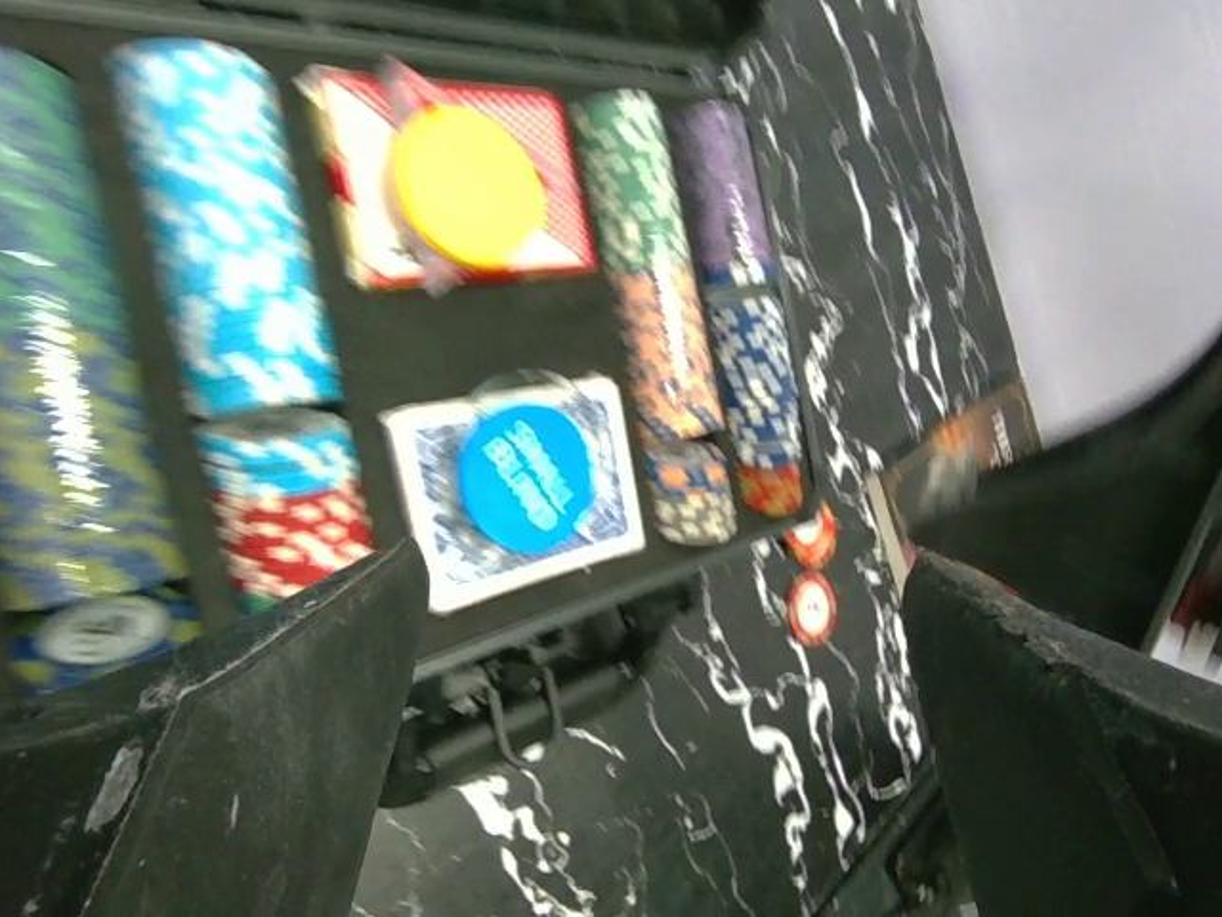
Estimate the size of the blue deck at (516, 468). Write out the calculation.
True size ≈ 6.8 cm
Edge pixels: (496, 390), (546, 579)
Size in pixels = √((546 − 496)² + (579 − 390)²) = 196 px
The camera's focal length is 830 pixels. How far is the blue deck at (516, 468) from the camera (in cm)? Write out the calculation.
Depth = focal length × true size / size in pixels = 830 × 6.8 / 196 = 28.8 cm
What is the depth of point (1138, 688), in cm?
8.3
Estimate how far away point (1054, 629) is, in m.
0.104
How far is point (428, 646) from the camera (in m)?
0.268
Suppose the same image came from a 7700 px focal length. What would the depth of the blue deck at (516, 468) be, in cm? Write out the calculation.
Depth = focal length × true size / size in pixels = 7700 × 6.8 / 196 = 267.1 cm
